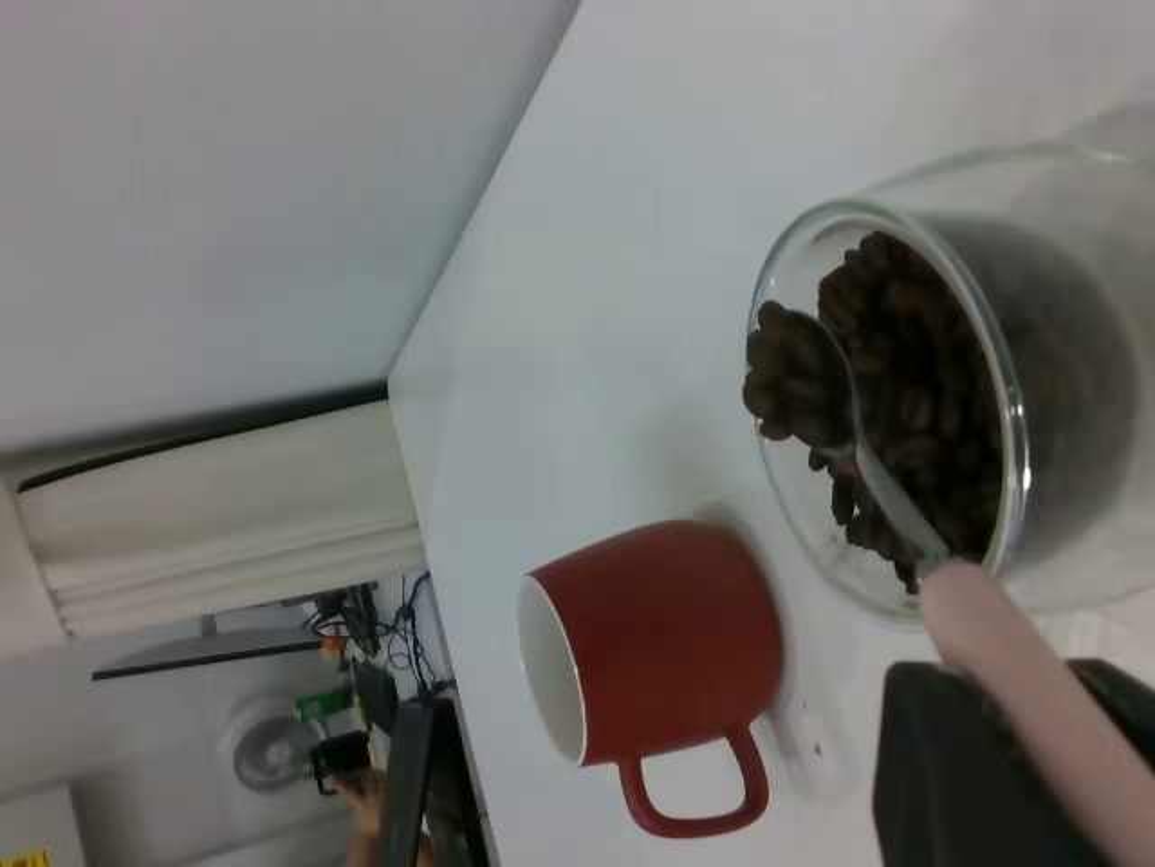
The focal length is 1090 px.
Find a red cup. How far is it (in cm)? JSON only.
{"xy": [652, 636], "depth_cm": 40.8}
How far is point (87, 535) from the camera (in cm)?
96.9
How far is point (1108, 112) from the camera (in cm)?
24.5
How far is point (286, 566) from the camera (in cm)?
102.6
